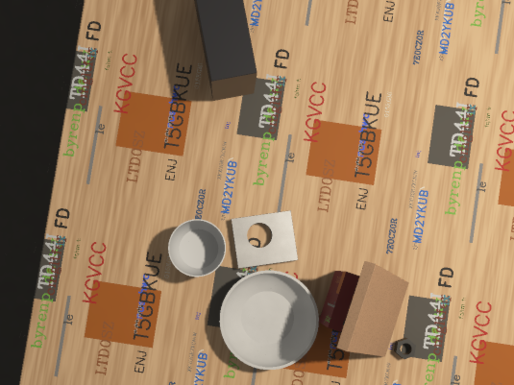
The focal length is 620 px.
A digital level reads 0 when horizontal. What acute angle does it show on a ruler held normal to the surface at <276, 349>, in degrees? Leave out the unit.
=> 53
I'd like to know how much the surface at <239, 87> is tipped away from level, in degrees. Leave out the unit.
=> 90
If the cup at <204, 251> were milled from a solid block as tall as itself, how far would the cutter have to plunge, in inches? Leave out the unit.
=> 2
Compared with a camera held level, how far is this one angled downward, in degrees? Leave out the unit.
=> 83
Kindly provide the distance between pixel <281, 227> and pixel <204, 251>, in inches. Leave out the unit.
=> 5
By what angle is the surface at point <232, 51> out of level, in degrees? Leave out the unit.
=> 0
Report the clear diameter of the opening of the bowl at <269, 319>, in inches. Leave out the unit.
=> 5
